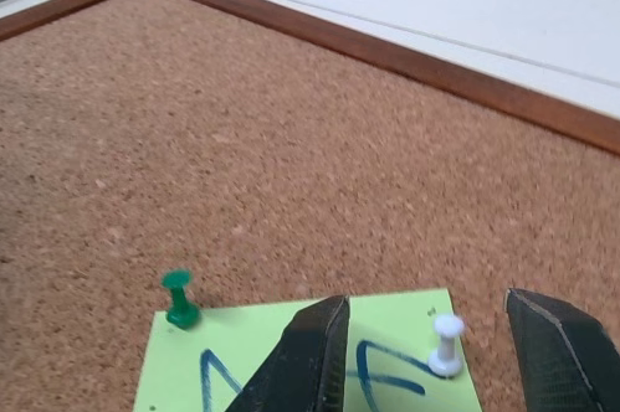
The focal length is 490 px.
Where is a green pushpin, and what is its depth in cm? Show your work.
Position in the image: (184, 313)
Opposite edges: (177, 271), (185, 328)
Size in the image = sqrt((185 - 177)^2 + (328 - 271)^2) = 58 px
True size ≈ 1.4 cm
Depth = focal length * true size / size in the image = 490 * 1.4 / 58 = 11.8 cm
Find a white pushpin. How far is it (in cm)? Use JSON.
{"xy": [444, 360], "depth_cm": 10.9}
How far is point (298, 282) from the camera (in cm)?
13.0
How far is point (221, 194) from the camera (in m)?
0.15
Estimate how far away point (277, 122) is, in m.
0.18
